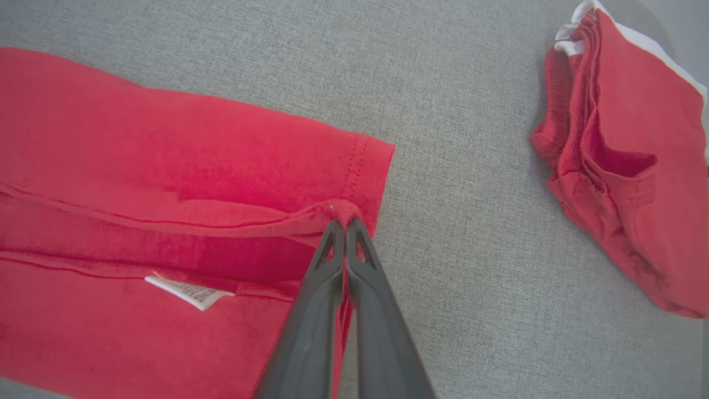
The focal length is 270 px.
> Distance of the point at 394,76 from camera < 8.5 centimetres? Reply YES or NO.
NO
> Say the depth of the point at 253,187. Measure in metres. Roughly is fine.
0.13 metres
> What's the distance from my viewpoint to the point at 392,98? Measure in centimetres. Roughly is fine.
17 centimetres
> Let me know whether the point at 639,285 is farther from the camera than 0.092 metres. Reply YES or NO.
YES
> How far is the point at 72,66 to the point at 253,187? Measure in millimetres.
130 millimetres
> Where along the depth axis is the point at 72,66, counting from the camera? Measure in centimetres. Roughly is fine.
14 centimetres
